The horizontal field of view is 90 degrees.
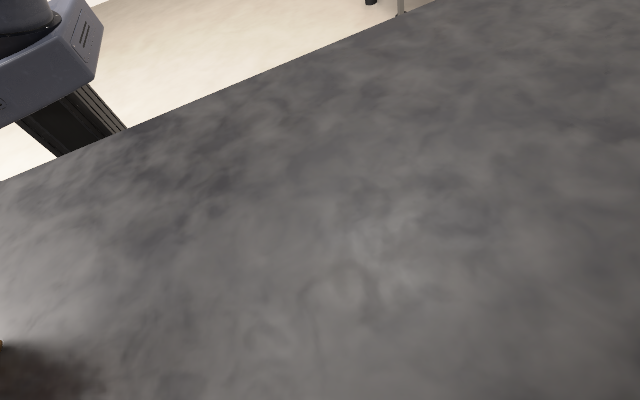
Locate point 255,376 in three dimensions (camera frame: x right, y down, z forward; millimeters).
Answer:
(-41, 111, 203)

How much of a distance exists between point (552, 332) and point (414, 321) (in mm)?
75

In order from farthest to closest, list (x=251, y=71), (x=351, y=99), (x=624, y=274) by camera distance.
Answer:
(x=251, y=71), (x=351, y=99), (x=624, y=274)

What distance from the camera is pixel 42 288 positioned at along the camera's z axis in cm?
28.5

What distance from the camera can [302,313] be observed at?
0.22 metres

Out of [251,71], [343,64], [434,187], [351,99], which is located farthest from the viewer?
[251,71]

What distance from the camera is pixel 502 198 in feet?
0.79

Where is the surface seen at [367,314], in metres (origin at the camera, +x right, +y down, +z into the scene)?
(0.031, 0.075, 0.211)

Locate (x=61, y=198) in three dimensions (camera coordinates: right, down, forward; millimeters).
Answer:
(-288, -2, 359)

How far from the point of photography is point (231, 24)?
107.58 inches

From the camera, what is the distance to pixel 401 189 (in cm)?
26.6

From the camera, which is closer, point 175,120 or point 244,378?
point 244,378

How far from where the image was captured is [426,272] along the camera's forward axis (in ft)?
0.72

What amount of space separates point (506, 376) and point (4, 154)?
3092 millimetres

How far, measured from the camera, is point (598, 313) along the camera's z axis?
0.603ft

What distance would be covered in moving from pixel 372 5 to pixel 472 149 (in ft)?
8.31

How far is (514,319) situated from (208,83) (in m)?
2.36

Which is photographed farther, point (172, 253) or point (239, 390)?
point (172, 253)

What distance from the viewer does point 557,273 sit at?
0.20 metres

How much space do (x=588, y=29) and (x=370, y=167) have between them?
11.18 inches

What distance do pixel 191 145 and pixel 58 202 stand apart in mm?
157

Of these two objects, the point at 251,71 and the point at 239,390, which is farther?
the point at 251,71

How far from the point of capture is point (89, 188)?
35.9 centimetres
